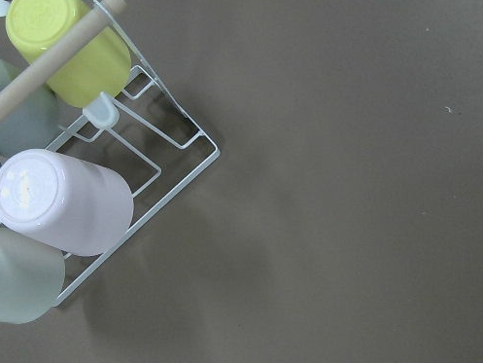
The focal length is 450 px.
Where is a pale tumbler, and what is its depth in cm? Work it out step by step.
Position in the image: (70, 202)
Edge pixels: (49, 243), (75, 159)
Size in the image = sqrt((75 - 49)^2 + (243 - 159)^2) = 88 px
True size ≈ 6.2 cm
Distance from the camera = focal length * true size / size in the image = 450 * 6.2 / 88 = 31.7 cm
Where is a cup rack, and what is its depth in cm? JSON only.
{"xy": [195, 151], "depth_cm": 45.7}
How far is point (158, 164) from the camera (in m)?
0.460
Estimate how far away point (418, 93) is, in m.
0.440
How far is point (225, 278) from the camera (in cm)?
43.0
